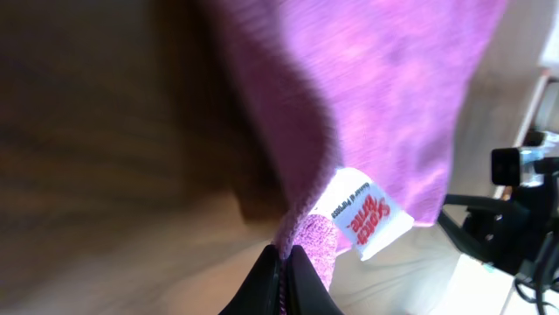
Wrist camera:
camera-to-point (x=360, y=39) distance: 0.139 meters
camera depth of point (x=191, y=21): 0.084 meters
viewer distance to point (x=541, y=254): 0.247 meters
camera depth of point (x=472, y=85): 0.330 meters
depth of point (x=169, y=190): 0.096 meters
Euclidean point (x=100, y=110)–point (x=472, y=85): 0.380 meters
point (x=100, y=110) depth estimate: 0.074 meters
